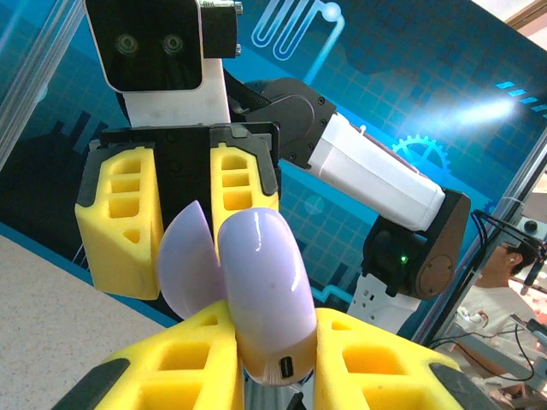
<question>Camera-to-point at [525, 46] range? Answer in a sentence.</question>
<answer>Its depth is about 0.725m.</answer>
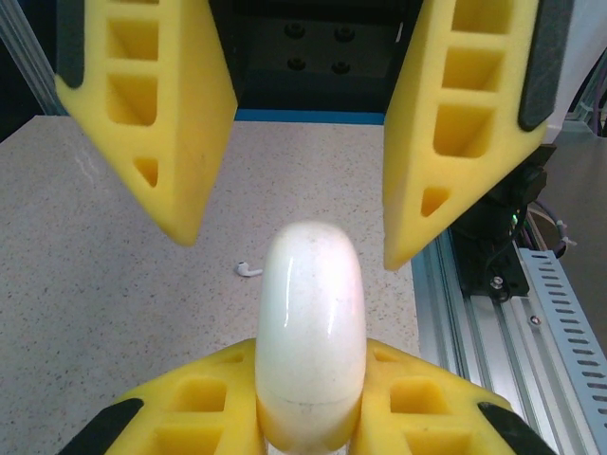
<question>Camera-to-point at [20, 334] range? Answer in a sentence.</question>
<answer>Its depth is about 0.382m.</answer>
